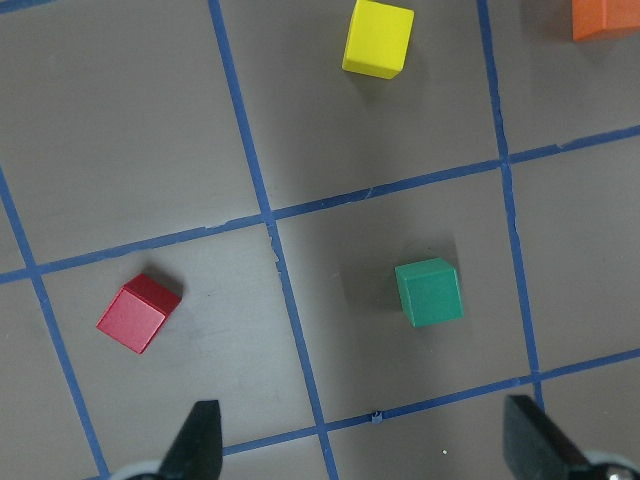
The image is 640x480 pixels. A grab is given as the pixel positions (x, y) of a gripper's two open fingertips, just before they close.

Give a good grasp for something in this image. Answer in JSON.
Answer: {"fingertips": [[111, 289], [173, 330]]}

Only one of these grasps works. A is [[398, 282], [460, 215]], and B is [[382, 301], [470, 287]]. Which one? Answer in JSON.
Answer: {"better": "B", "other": "finger_hits_object"}

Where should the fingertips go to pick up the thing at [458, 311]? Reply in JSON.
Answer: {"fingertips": [[383, 290], [468, 287]]}

